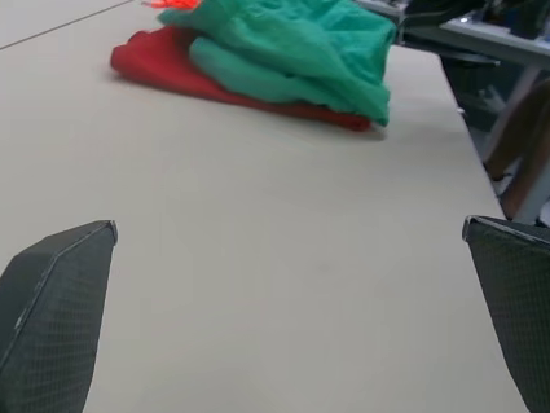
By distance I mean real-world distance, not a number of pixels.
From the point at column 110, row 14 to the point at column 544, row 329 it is 582 millimeters.
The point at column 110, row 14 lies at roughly 557 millimeters from the camera.
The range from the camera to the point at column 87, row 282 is 82 millimeters.
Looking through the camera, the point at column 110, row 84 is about 376 millimeters away.
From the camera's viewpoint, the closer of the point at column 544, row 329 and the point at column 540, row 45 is the point at column 544, row 329.
